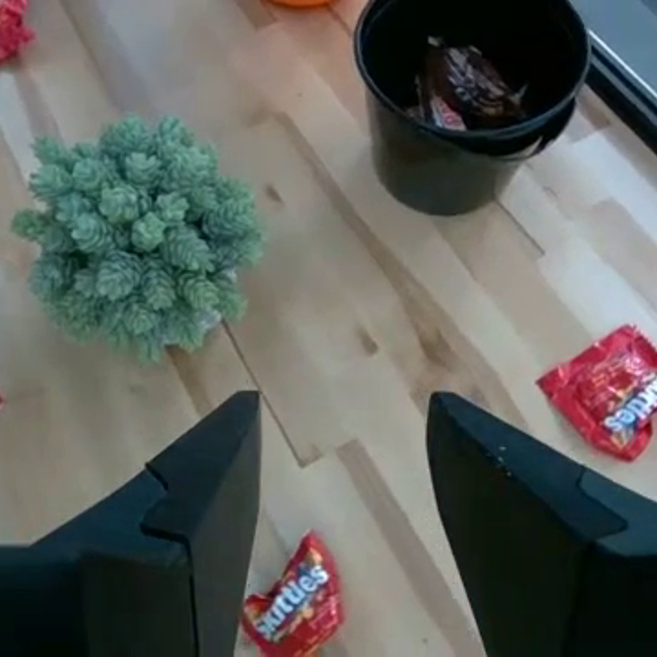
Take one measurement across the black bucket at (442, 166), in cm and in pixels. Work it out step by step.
True size ≈ 12.0 cm
Edges: (369, 107), (573, 107)
Apparent size = 573 − 369 = 204 px
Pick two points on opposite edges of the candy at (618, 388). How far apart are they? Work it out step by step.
True size ≈ 6.6 cm
Edges: (588, 347), (651, 432)
Apparent size = √((651 − 588)² + (432 − 347)²) = 106 px
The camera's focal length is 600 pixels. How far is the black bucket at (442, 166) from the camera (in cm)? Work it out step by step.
Distance from the camera = focal length × true size / apparent size = 600 × 12.0 / 204 = 35.3 cm
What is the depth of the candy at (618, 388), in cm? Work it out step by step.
Distance from the camera = focal length × true size / apparent size = 600 × 6.6 / 106 = 37.4 cm
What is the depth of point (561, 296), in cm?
42.3
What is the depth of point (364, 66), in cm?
36.5
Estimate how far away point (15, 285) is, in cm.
45.5
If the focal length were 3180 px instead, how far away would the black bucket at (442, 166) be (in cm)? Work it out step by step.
Distance from the camera = focal length × true size / apparent size = 3180 × 12.0 / 204 = 187.1 cm
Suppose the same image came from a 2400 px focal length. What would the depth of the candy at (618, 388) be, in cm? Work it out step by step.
Distance from the camera = focal length × true size / apparent size = 2400 × 6.6 / 106 = 149.4 cm
